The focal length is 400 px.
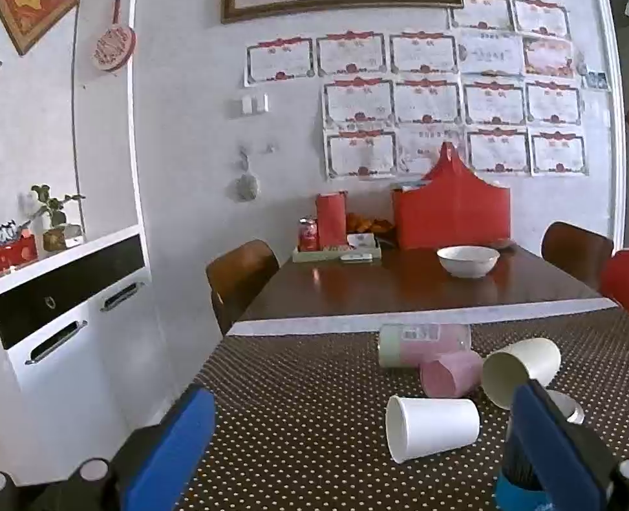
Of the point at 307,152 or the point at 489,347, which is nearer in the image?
the point at 489,347

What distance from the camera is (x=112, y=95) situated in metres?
1.506

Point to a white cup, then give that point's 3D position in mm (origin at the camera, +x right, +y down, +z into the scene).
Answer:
(432, 427), at (115, 171, 357)

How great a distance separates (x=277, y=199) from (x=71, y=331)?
92.0 cm

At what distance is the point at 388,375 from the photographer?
1.841ft

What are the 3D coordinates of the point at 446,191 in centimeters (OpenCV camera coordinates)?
(44.2, -22.1, 128.8)

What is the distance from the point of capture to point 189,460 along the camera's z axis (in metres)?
0.091

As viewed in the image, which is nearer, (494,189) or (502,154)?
(494,189)

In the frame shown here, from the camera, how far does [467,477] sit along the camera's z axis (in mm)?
336

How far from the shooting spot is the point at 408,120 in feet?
4.731

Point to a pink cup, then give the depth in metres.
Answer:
(452, 373), 0.450 metres

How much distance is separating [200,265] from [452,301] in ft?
3.776

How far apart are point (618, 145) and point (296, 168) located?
1410 mm

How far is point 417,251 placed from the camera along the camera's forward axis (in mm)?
1307

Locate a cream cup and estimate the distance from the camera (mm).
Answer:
(522, 369), 411 mm

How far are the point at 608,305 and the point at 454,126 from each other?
96.9 cm

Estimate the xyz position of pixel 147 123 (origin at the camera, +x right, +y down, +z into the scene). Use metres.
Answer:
(-0.734, -0.571, 1.554)

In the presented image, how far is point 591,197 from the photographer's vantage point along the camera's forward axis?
140.3cm

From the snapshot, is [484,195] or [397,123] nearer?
[484,195]

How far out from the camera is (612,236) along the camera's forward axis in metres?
1.420
